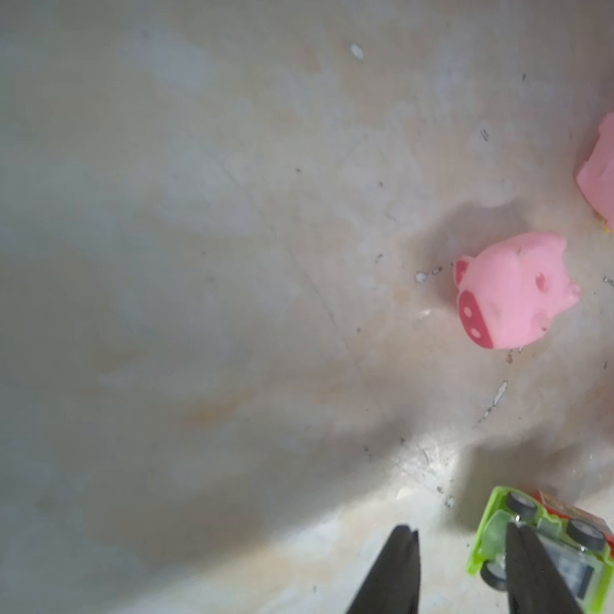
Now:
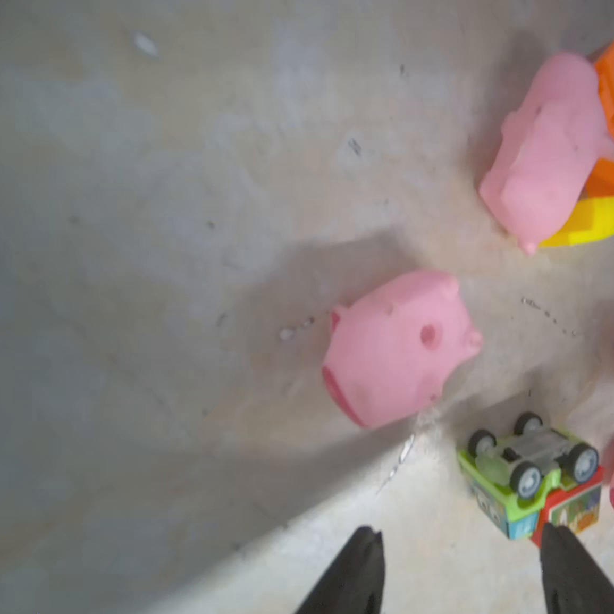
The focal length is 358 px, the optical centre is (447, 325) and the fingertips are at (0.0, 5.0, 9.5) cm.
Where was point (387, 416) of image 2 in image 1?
[511, 337]
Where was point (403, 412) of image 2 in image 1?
[521, 339]
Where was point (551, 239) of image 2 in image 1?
out of view
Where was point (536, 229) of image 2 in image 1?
out of view
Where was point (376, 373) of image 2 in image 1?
[505, 299]
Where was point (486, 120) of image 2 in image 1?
[585, 121]
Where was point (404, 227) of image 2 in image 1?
[514, 202]
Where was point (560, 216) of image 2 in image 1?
out of view
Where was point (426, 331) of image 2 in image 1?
[539, 277]
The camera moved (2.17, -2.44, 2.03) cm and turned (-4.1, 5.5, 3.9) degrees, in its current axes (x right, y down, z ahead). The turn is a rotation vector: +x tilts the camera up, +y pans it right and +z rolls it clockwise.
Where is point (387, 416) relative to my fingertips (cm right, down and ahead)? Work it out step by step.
Same point in image 1: (511, 337)
Lens distortion: small
With the camera's turn undone = (511, 337) rotated by (4.1, -5.5, -3.9) degrees = (476, 308)
Disparity in y = 308 - 416 = -108 px
Pixels from centre = 308 - 325 = -17 px
Depth = (focal length · move down - pixels from centre · move ahead) / disparity = (358 · (-2.44) - (-17) · 2.03) / (-108) = (-873.52 - (-34.51)) / (-108) = -839.01 / (-108) = 7.8 cm
Right of the camera ≈ -1.3 cm
Down from the camera ≈ 1.8 cm
From the fingertips = (right, down, depth) - fingertips = (-1.3, 1.8, 7.8) - (0.0, 5.0, 9.5) = (-1.3, -3.2, -1.7) cm
Would closing now pinch that exact spot? no
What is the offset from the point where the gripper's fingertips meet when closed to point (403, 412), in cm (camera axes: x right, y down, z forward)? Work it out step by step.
Same point in image 1: (521, 339)
Lens distortion: small
With the camera's turn undone = (521, 339) rotated by (4.1, -5.5, -3.9) degrees = (486, 310)
Disparity in y = 310 - 412 = -102 px
Pixels from centre = 310 - 325 = -15 px
Depth = (focal length · move down - pixels from centre · move ahead) / disparity = (358 · (-2.44) - (-15) · 2.03) / (-102) = (-873.52 - (-30.45)) / (-102) = -843.07 / (-102) = 8.3 cm
Right of the camera = (x - centre x) · depth / focal length = (403 - 447) · 8.3 / 358 = -1.0 cm
Down from the camera = (y - centre y) · depth / focal length = (412 - 325) · 8.3 / 358 = 2.0 cm
From the fingertips = (right, down, depth) - fingertips = (-1.0, 2.0, 8.3) - (0.0, 5.0, 9.5) = (-1.0, -3.0, -1.2) cm
Would closing now pinch that exact spot? no
